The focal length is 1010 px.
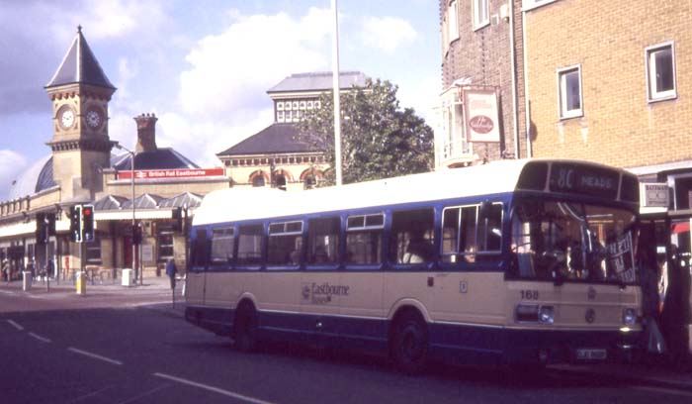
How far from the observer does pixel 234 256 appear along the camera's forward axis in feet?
67.1

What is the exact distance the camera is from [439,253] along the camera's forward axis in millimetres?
14492

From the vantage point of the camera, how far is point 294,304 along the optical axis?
18.2 m

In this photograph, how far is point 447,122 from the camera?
2936 cm

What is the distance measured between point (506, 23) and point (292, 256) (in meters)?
11.0

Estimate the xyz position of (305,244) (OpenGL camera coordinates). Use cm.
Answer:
(-72, -75, -1811)

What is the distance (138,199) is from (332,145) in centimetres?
2641

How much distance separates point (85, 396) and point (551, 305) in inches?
239

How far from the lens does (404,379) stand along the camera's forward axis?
47.6ft

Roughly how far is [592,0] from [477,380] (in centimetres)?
1127

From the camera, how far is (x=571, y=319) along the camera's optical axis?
1322 cm

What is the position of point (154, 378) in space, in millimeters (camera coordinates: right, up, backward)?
(-2777, -2562, -14695)

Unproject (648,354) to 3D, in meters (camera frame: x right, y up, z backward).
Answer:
(4.64, -2.34, -15.50)

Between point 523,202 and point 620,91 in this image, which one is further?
point 620,91

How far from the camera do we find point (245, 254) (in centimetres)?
2006

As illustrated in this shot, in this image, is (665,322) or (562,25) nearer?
(665,322)

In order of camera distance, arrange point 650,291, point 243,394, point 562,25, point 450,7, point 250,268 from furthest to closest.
point 450,7, point 562,25, point 250,268, point 650,291, point 243,394

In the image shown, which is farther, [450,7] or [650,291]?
[450,7]

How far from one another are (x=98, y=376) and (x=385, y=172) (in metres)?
42.1

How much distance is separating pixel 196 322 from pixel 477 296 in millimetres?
9722

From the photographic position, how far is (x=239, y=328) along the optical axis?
2006 centimetres

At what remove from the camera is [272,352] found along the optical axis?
20.1 meters

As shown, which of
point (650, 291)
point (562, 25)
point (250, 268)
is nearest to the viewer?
point (650, 291)
